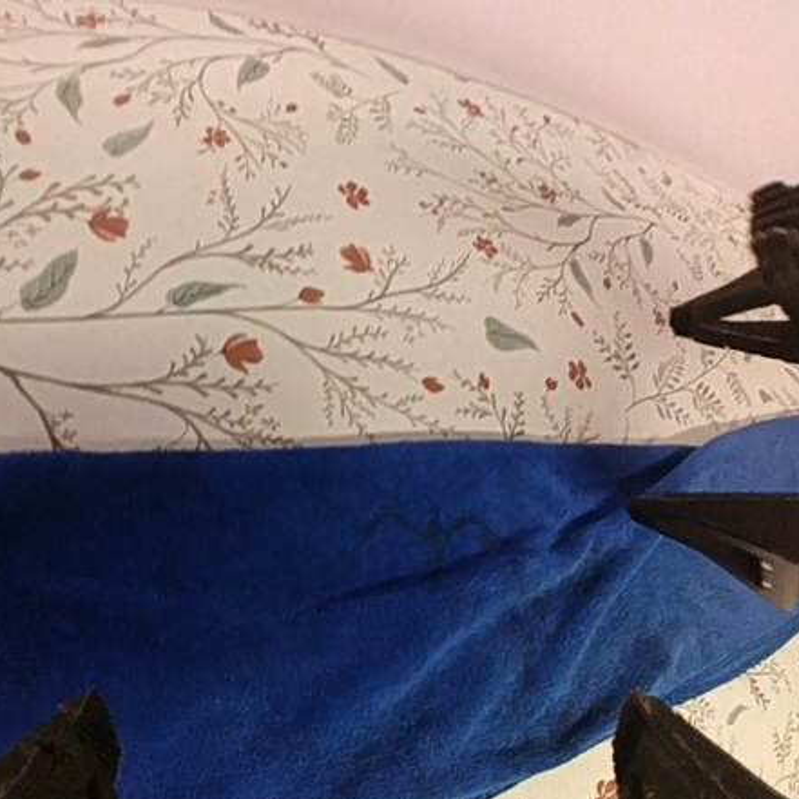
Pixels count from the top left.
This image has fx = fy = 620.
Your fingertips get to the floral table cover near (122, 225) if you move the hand 3.7 inches to the left, 2.5 inches up and 6.6 inches forward.
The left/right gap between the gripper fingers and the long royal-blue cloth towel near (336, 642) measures 0.4 inches to the left.
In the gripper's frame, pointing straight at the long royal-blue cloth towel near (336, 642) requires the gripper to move down.
